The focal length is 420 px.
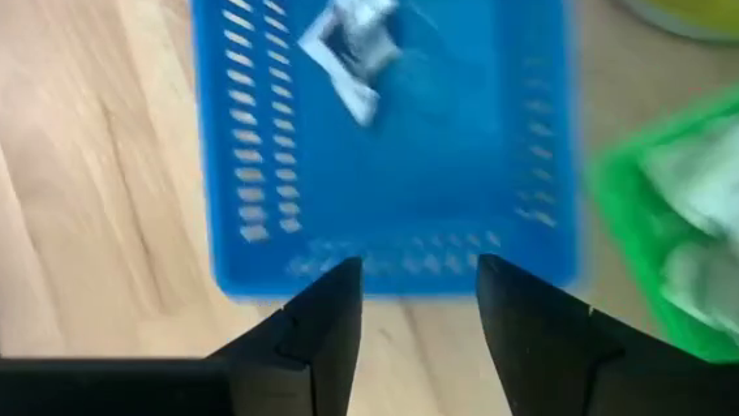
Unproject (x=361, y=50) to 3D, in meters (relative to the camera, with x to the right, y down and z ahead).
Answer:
(-0.003, -0.064, 0.171)

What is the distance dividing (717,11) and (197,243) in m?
0.22

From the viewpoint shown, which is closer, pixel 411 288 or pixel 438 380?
pixel 411 288

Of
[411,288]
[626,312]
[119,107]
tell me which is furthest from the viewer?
[119,107]

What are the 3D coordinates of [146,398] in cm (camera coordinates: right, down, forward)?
(-1.9, 1.6, 3.6)

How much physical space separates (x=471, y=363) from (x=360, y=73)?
0.429ft

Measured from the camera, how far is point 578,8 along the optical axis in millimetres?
160

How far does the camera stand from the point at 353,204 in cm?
18.3

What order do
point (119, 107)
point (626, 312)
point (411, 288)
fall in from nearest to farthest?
point (411, 288)
point (626, 312)
point (119, 107)

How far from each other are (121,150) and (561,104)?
201mm

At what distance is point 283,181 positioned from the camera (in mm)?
173

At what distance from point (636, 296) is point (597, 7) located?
0.372ft

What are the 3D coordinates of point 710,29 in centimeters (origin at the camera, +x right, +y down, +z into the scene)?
(11.4, -6.0, 13.7)

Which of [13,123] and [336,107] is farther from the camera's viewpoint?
[13,123]

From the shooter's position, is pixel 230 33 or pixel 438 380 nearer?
pixel 230 33

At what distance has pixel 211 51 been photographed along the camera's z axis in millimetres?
137

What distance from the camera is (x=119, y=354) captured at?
22.1cm

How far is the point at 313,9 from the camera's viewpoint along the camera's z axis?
7.10 inches

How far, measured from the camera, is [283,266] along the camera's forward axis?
156mm

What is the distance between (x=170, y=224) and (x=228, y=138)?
89 mm

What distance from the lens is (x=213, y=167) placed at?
137mm

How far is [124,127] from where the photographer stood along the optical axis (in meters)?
0.21

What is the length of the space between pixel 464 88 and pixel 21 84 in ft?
0.74
